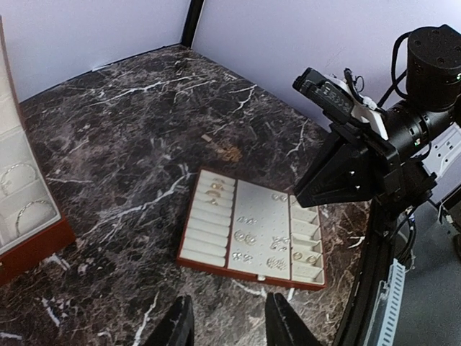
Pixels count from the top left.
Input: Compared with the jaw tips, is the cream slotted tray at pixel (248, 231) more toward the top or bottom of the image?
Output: Top.
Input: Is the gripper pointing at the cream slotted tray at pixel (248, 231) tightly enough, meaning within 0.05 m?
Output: Nope.
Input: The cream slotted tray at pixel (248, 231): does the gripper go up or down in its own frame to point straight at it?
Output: Down.
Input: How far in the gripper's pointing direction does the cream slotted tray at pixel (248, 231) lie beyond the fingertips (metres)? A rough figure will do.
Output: 0.21 m.
